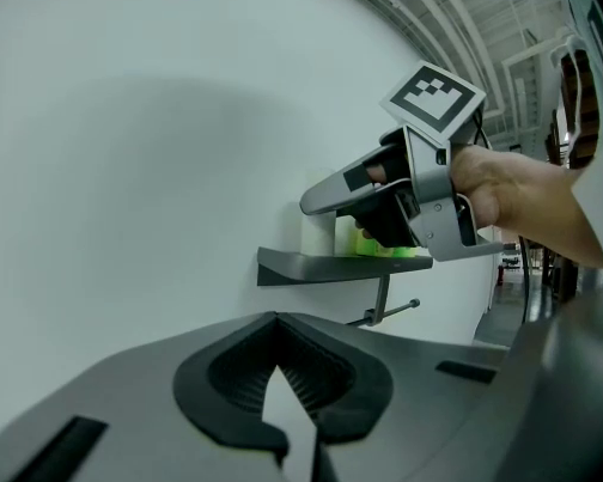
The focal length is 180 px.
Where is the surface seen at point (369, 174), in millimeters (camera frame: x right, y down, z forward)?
(62, -59, 154)

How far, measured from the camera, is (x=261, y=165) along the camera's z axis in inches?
8.45

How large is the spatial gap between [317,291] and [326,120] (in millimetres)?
279

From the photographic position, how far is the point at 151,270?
0.504ft

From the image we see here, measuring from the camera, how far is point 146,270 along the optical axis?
5.93 inches

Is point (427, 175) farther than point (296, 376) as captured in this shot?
Yes

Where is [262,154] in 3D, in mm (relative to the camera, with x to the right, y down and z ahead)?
(-49, -112, 215)

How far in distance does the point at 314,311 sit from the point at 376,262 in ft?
0.416

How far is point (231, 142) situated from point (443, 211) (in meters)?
0.232

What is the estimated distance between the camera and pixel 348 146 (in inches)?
11.69

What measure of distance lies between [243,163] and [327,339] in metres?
0.205

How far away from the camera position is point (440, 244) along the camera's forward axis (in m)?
0.133

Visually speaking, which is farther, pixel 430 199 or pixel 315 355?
pixel 430 199

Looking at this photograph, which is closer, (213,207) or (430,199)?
(430,199)

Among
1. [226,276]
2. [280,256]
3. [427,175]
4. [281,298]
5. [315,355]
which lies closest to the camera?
[315,355]

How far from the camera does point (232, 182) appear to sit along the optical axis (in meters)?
0.197

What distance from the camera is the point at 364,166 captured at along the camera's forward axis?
6.03 inches

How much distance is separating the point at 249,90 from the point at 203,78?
6.6 centimetres

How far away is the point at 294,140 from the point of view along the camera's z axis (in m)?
0.239

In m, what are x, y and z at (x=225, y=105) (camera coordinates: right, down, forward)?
(-0.094, -0.176, 0.184)

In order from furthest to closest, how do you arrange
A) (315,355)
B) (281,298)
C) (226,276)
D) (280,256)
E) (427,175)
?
1. (281,298)
2. (226,276)
3. (280,256)
4. (427,175)
5. (315,355)

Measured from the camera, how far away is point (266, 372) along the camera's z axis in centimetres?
9.4

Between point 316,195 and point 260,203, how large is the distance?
7.7 centimetres
